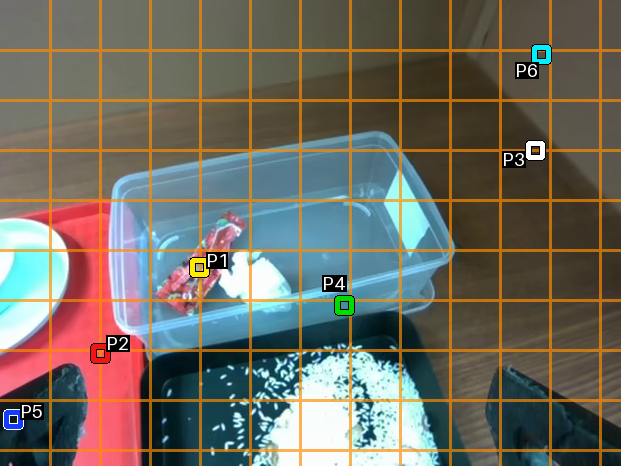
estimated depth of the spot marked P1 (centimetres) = 47
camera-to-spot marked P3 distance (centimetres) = 64
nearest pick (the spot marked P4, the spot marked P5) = spot marked P5
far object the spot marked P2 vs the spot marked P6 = spot marked P6
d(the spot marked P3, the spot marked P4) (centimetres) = 42
